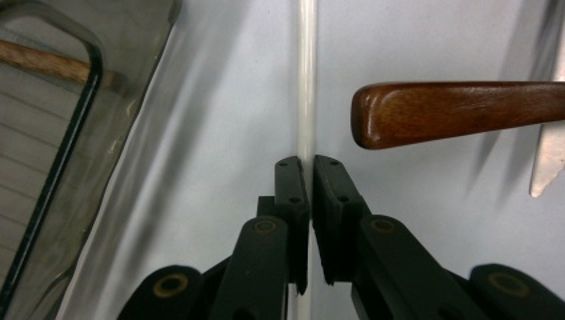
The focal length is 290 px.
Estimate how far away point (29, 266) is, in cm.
7.7
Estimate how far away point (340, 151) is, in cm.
10.9
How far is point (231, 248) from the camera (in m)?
0.11
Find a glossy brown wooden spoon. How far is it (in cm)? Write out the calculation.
Position in the image: (460, 112)
Opposite edges: (455, 81), (461, 134)
Apparent size = √((461 − 455)² + (134 − 81)²) = 53 px
Physical size ≈ 1.4 cm
Distance = focal length × physical size / apparent size = 290 × 1.4 / 53 = 7.7 cm
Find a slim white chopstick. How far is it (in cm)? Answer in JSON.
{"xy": [307, 80], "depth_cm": 10.6}
